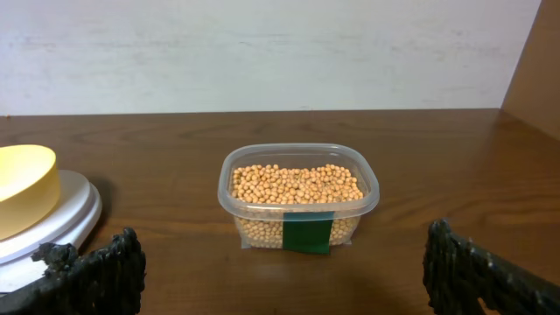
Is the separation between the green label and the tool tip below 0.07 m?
No
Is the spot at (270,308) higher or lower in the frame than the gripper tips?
Lower
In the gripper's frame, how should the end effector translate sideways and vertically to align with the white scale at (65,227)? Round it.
0.21 m to the left and 0.11 m down
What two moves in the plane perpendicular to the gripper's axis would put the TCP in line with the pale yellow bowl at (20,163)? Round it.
0.29 m to the left and 0.07 m down
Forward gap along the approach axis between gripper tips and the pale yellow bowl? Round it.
0.21 m
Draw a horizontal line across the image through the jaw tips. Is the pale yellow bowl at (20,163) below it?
No
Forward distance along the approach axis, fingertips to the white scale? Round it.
0.15 m
